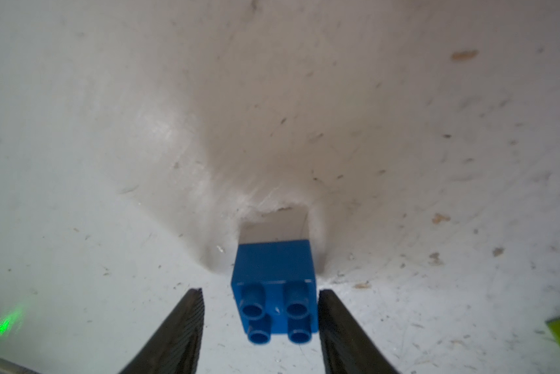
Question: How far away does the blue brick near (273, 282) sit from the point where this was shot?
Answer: 3.1 in

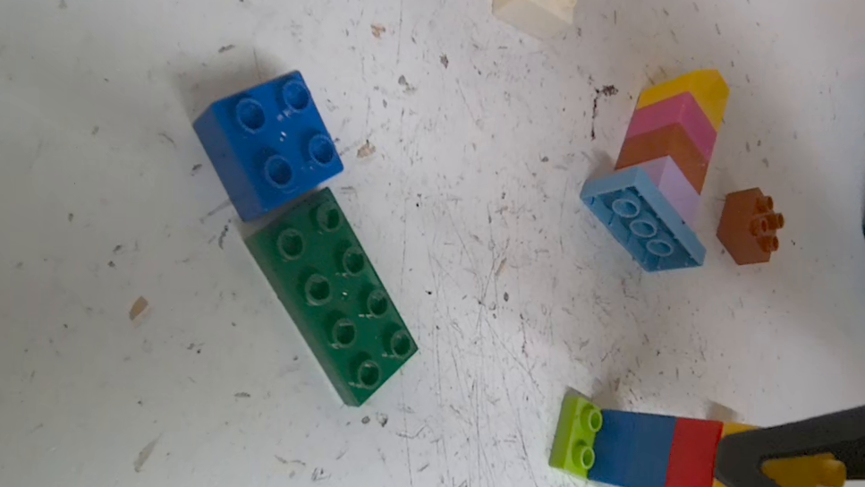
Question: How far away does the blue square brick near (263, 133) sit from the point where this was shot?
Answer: 6.9 in

